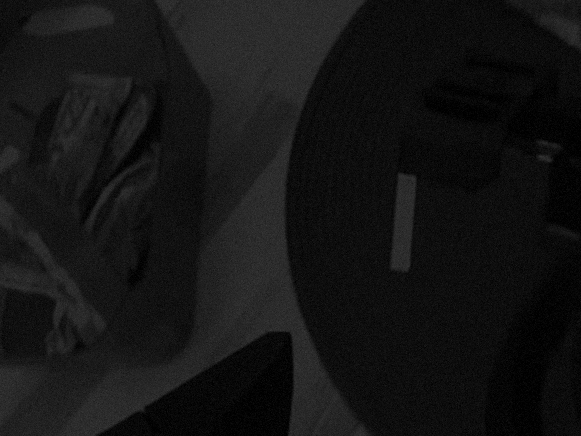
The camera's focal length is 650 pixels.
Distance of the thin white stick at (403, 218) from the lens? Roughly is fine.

Approximately 34 centimeters.

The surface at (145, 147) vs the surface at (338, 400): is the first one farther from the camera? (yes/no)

Yes.

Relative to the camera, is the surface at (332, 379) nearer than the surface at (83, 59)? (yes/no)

Yes.

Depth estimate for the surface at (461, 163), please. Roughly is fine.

Approximately 17 centimeters.

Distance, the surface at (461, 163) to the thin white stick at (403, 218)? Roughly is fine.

Approximately 17 centimeters.

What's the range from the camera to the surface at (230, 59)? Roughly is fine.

Approximately 42 centimeters.

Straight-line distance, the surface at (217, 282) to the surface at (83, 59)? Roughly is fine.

Approximately 16 centimeters.

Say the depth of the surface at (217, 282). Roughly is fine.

Approximately 37 centimeters.

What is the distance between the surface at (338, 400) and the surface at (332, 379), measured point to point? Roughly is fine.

Approximately 1 centimeter.

